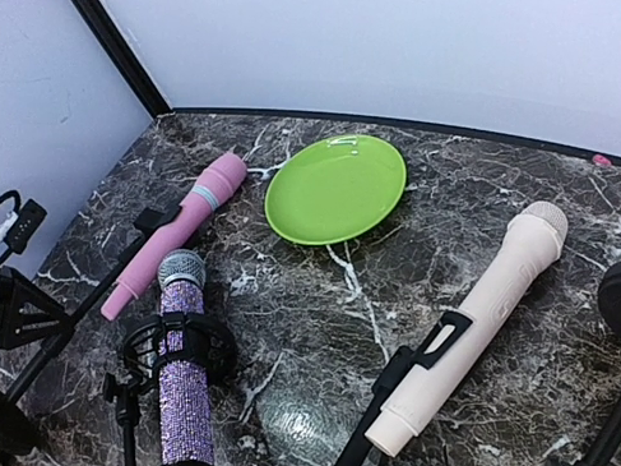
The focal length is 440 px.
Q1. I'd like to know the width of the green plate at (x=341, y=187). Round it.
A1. 6 in.

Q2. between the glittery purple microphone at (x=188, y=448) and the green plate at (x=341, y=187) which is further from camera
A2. The green plate.

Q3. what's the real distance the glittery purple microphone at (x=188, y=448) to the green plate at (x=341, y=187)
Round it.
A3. 12 in.

